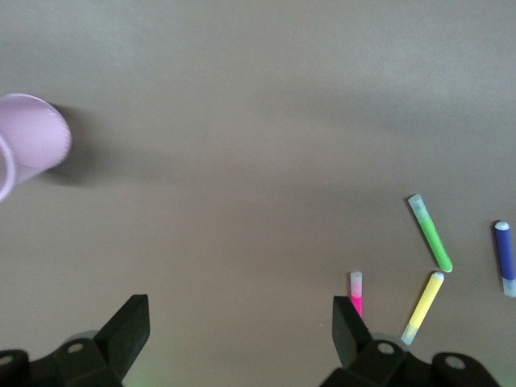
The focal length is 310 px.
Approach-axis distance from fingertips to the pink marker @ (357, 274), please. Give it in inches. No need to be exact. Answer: 10in
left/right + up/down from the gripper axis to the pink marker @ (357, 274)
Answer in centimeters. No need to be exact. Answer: Right: 14cm, down: 7cm
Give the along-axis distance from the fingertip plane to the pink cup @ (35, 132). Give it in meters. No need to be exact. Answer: 0.14m
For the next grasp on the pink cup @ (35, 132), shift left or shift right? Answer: Left
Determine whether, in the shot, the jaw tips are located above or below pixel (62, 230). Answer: Below
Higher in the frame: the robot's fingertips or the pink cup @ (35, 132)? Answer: The pink cup @ (35, 132)
